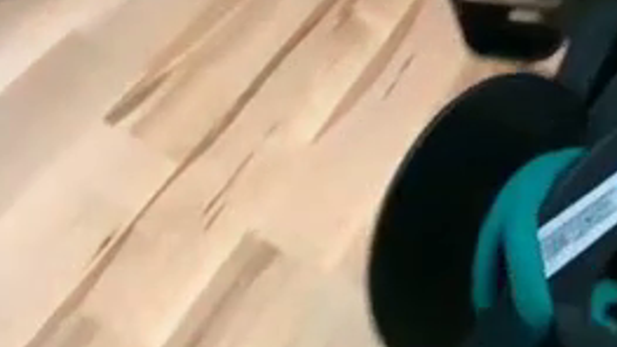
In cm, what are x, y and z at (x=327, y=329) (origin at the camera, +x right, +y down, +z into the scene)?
(0.9, 6.9, 33.9)

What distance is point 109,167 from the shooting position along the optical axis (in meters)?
0.370

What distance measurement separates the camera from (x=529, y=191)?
0.379ft

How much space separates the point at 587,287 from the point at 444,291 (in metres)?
0.026

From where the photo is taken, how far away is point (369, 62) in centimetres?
43.3

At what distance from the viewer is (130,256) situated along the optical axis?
1.139ft

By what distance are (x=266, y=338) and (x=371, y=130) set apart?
13.0 cm

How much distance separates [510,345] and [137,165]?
30.6 cm

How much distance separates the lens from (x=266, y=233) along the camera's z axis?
1.189 ft

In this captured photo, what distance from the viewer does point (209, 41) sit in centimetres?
42.3

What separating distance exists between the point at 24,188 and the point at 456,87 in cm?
22.7

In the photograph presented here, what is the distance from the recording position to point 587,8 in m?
0.181

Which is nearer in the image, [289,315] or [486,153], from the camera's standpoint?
[486,153]

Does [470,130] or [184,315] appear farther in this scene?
[184,315]

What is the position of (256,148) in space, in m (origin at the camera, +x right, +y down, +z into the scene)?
(-0.024, -0.012, 0.388)

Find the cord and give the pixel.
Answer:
[512, 261]

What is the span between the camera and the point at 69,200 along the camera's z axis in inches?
14.08
